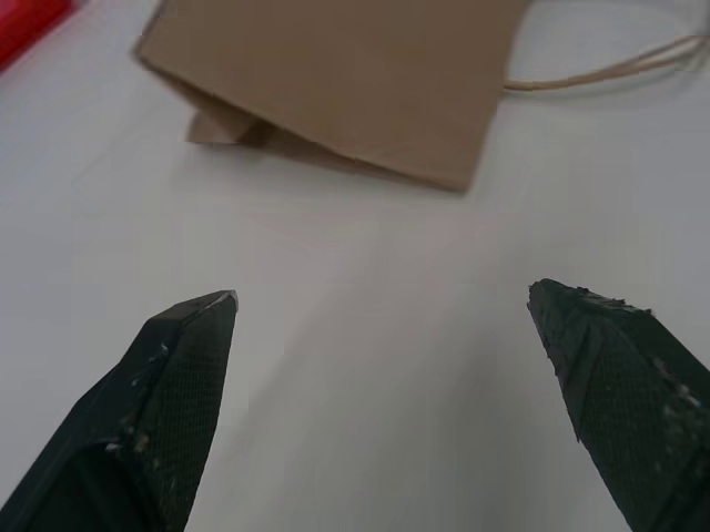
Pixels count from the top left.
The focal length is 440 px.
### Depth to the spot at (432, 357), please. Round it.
16 centimetres

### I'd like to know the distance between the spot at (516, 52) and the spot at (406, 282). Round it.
14 centimetres

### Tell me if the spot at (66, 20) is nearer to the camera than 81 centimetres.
Yes

